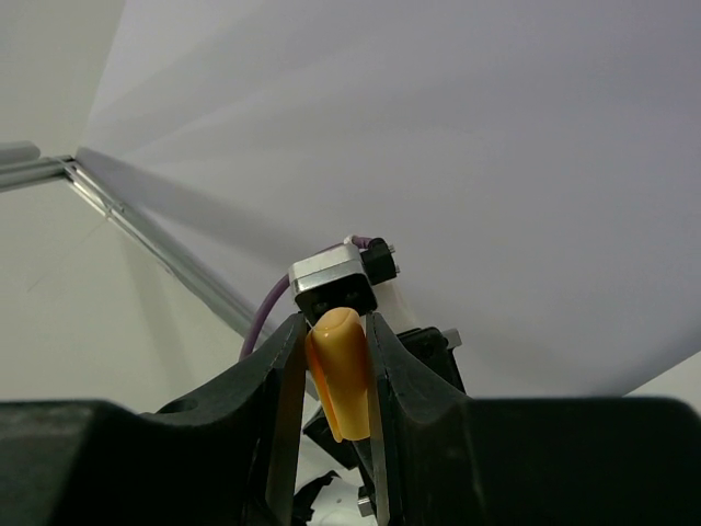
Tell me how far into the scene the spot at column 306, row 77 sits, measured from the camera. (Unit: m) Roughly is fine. 0.56m
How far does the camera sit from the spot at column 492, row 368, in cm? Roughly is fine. 65cm
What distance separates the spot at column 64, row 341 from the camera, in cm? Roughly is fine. 90cm
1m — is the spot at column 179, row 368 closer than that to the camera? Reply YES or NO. YES
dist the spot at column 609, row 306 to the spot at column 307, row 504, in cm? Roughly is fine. 45cm
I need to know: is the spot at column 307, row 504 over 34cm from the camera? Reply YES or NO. YES
